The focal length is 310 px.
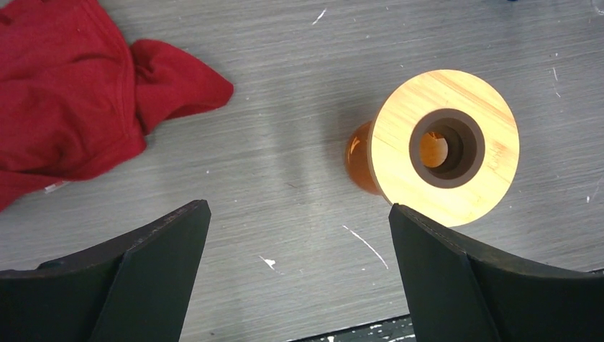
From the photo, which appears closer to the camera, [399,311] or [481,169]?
[481,169]

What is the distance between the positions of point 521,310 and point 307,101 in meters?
0.323

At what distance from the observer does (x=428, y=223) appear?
112 millimetres

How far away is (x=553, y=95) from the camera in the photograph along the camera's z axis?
0.396m

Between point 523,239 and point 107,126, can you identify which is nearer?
point 107,126

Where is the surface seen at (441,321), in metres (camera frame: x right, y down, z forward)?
(0.043, 0.046, 0.094)

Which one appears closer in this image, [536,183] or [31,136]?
[31,136]

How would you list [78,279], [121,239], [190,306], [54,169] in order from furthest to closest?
1. [190,306]
2. [54,169]
3. [121,239]
4. [78,279]

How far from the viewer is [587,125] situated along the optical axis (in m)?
0.402

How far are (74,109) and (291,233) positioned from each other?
0.255m

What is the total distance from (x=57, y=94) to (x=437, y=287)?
0.347m

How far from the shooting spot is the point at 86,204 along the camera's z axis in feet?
1.115

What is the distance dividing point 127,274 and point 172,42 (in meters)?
0.329

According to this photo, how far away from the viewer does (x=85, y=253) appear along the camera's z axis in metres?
0.084

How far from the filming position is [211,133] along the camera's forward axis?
35.2 cm

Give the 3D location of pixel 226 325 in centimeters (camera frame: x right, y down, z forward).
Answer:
(-8.9, 18.1, 36.1)

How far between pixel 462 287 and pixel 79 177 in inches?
14.31

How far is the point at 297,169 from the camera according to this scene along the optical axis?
0.364 meters

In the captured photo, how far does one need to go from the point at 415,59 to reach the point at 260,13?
191 millimetres

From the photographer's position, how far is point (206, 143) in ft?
1.154

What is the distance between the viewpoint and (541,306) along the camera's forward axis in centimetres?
5.5

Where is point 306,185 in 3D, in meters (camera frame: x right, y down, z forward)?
(0.006, 0.017, 0.365)

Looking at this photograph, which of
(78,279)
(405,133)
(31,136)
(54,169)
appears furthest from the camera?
(54,169)
